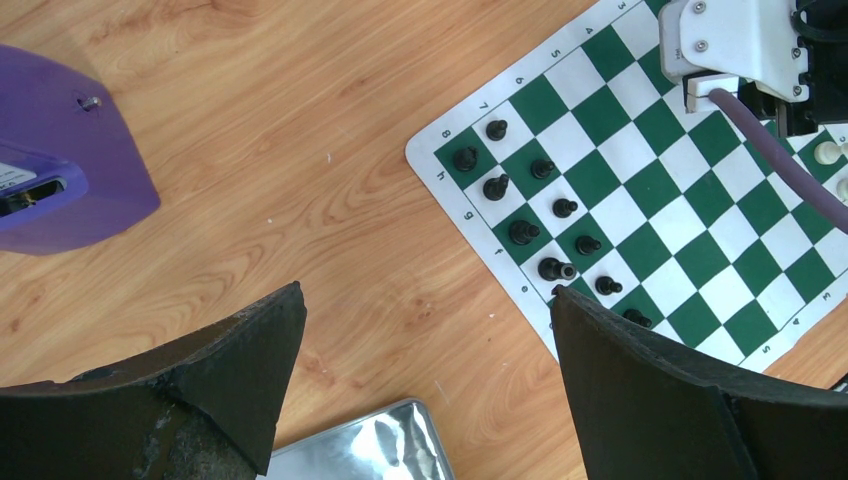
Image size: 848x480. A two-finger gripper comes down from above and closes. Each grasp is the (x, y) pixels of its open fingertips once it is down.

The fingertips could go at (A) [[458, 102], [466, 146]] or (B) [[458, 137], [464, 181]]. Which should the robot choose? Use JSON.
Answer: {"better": "B", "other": "finger_hits_object"}

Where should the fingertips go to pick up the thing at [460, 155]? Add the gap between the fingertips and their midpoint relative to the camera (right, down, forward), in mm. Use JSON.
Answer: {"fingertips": [[449, 173], [480, 145]], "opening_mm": 33, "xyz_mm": [25, -65, 332]}

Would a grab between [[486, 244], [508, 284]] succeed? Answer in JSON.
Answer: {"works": false, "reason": "misses"}

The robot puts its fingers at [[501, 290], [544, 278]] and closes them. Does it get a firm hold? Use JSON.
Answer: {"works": false, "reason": "finger_hits_object"}

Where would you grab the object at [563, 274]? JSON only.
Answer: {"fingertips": [[544, 249], [561, 290]]}

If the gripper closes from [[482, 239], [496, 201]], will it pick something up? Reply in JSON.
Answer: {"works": false, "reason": "misses"}

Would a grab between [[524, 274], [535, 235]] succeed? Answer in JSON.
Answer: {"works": false, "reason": "finger_hits_object"}

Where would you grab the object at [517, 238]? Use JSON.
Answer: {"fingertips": [[503, 236], [542, 229]]}

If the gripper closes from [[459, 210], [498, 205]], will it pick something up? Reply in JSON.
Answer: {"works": false, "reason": "finger_hits_object"}

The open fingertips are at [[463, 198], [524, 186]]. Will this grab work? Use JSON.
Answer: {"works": true}

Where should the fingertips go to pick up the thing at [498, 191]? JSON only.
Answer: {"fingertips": [[471, 187], [514, 189]]}

